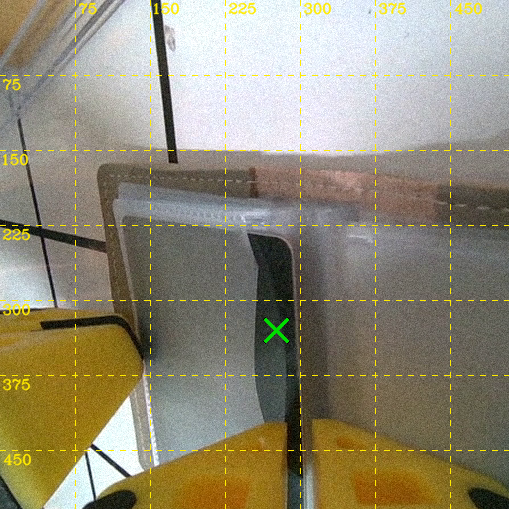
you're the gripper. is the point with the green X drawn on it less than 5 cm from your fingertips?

Yes

